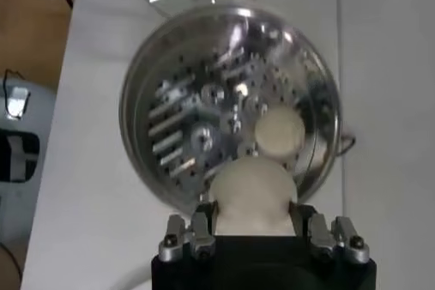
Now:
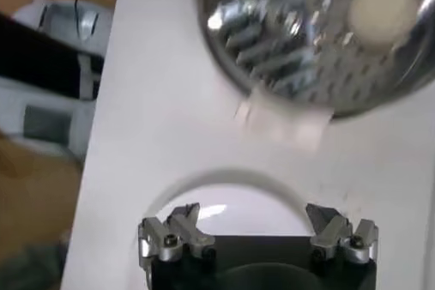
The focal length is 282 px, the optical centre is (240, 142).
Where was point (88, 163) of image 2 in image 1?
[27, 273]
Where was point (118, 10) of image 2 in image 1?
[56, 120]
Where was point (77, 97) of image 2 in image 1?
[7, 180]
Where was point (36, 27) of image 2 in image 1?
out of view
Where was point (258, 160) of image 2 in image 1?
hidden
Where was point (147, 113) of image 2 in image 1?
[88, 215]
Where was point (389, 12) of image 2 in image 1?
[282, 135]
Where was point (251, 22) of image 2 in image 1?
[178, 145]
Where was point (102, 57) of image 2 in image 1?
[36, 135]
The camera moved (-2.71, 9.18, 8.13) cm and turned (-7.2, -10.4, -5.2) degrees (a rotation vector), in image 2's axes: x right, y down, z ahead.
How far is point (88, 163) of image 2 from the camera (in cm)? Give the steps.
Same point in image 1: (27, 273)
Lens distortion: small
With the camera's turn undone = (27, 273) rotated by (7.2, 10.4, 5.2) degrees = (97, 206)
Shift in y = 206 - 163 = 43 px
Pixels from centre = 206 - 142 = 64 px
Depth = (focal length * move down - pixels from centre * move ahead) / shift = (282 * 9.18 - 64 * 8.13) / 43 = (2588.76 - 520.32) / 43 = 2068.44 / 43 = 48.1 cm
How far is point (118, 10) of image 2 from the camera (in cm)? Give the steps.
Same point in image 1: (56, 120)
Lens distortion: small
With the camera's turn undone = (56, 120) rotated by (7.2, 10.4, 5.2) degrees = (123, 74)
Shift in y = 74 - 10 = 64 px
Pixels from centre = 74 - 142 = -68 px
Depth = (focal length * move down - pixels from centre * move ahead) / shift = (282 * 9.18 - (-68) * 8.13) / 64 = (2588.76 - (-552.84)) / 64 = 3141.6 / 64 = 49.1 cm
